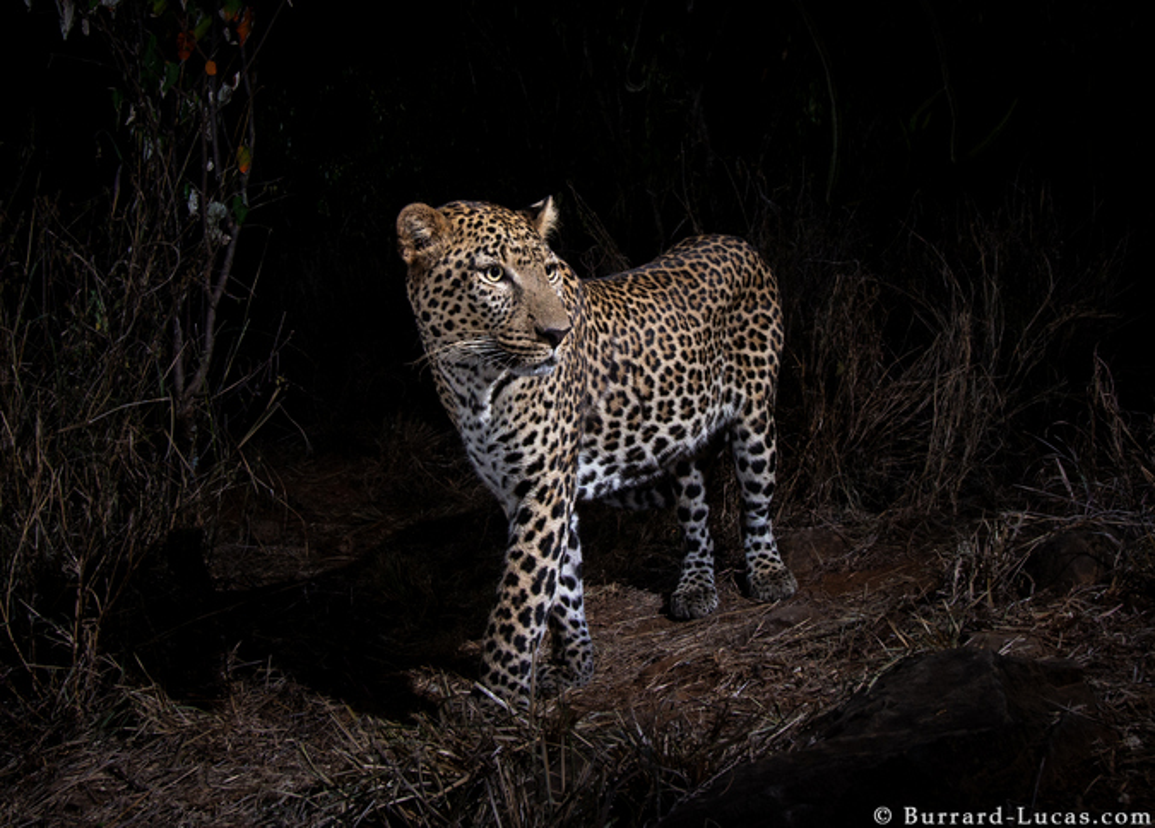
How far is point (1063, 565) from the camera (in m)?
3.861
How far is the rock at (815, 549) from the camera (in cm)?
517.6
